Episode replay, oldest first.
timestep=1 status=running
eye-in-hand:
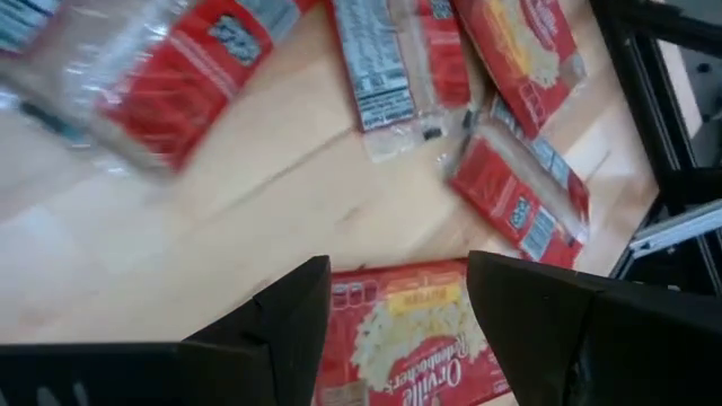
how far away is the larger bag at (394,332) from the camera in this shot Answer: Around 234 mm.
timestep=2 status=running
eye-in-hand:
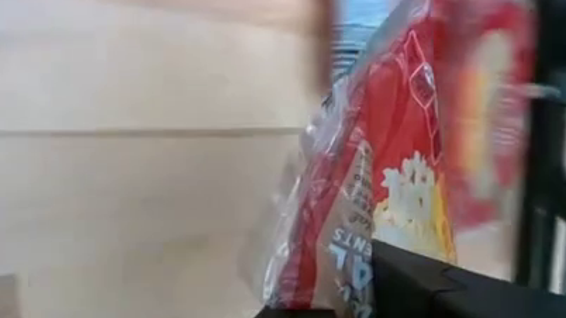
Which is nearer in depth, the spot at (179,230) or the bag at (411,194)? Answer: The bag at (411,194).
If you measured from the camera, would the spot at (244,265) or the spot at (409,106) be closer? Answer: The spot at (409,106) is closest.
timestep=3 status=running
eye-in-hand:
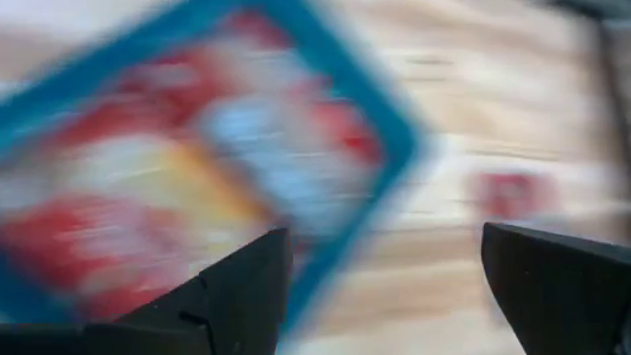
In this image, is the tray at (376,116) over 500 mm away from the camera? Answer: no
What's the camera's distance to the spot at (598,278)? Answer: The camera is 61 mm from the spot at (598,278).
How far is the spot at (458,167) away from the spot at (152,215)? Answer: About 327 mm, straight-line.
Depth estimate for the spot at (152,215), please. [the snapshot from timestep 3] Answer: Around 266 mm.
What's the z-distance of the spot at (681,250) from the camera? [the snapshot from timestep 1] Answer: Estimated at 449 mm.
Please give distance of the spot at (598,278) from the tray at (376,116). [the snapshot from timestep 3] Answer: About 258 mm apart.
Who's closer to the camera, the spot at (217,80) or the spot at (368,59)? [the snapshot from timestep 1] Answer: It looks like the spot at (217,80) is nearer.
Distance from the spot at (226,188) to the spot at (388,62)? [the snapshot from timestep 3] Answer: I'd say 241 mm.
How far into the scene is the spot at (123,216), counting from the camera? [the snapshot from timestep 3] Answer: 259 mm from the camera.
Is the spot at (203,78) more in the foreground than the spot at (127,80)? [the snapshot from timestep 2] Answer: no
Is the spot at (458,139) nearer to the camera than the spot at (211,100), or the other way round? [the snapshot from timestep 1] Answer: It's the spot at (211,100).
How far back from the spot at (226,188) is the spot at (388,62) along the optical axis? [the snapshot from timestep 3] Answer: 144 mm behind.
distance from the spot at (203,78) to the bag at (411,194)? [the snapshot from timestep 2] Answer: I get 117 mm.
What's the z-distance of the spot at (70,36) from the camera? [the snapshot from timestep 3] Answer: Maybe 272 mm.
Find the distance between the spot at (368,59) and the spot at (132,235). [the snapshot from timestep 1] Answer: Around 168 mm, point to point.
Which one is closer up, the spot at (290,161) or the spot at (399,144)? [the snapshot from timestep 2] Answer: The spot at (399,144), it seems.
